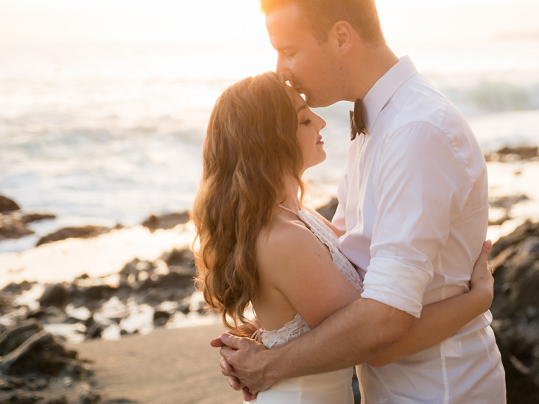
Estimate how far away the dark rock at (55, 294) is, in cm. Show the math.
Endpoints: (41, 295), (69, 295)
Physical size ≈ 31.5 cm
Apparent size = 69 − 41 = 28 px
Focal length ≈ 610 px
Depth = focal length × physical size ÷ apparent size = 610 × 31.5 ÷ 28 = 686.2 cm
